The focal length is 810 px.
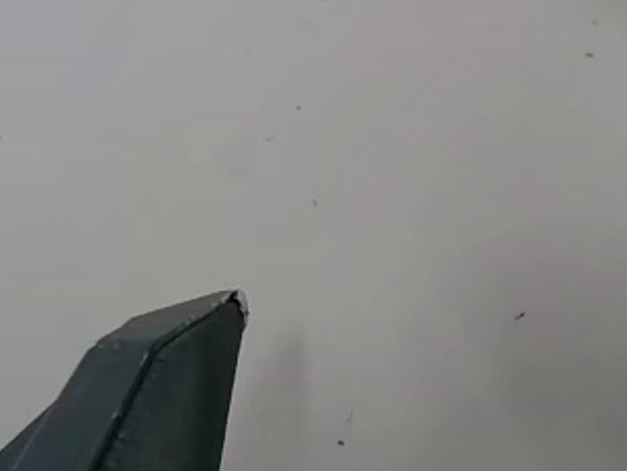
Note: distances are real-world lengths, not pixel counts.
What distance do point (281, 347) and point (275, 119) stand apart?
0.050 metres

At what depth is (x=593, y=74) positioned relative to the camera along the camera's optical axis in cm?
15.2

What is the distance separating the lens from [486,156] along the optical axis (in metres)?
0.148

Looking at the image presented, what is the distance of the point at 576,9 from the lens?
16.2 centimetres

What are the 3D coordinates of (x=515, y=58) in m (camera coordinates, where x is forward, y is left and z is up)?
(0.159, -0.040, 0.035)

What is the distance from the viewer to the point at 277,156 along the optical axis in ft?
0.525

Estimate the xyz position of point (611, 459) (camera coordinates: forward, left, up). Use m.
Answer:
(0.114, -0.044, -0.033)

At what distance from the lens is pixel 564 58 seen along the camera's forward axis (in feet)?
0.512

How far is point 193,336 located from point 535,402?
0.196 ft

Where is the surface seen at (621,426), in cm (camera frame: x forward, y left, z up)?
(11.6, -4.6, -2.9)

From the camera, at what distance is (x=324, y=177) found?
0.507 ft

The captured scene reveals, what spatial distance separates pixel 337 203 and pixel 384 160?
1.2 centimetres

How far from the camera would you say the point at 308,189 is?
154 mm

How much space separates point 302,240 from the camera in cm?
14.8

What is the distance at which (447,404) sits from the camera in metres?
0.125
